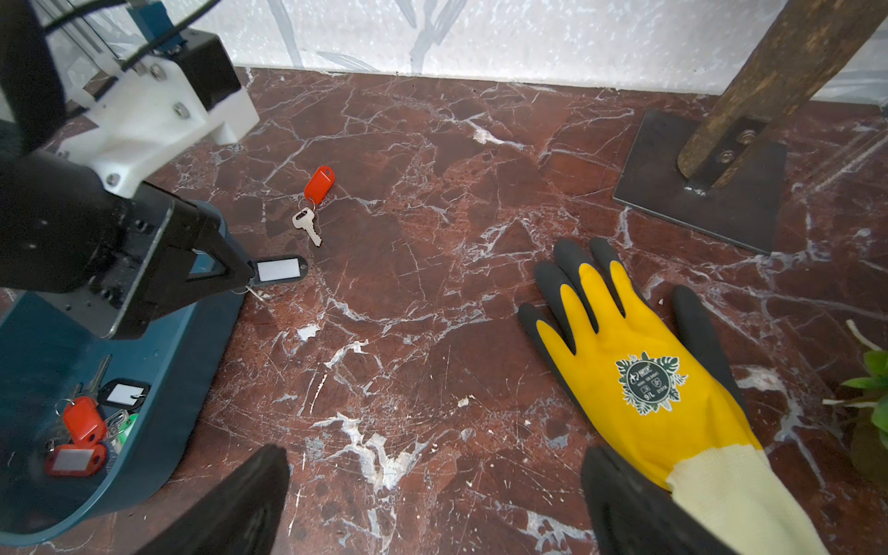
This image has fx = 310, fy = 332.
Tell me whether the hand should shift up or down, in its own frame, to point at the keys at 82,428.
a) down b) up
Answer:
a
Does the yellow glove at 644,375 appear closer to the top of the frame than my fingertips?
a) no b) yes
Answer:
b
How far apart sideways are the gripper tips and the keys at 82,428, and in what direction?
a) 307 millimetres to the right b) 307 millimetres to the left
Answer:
b
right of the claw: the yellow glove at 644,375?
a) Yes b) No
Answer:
a
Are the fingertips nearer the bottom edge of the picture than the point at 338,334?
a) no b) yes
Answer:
b
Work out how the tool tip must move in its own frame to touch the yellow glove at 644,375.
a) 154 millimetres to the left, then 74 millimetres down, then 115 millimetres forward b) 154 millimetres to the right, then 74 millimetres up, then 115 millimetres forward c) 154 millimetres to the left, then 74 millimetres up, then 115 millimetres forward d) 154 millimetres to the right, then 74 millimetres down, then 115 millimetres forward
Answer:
d
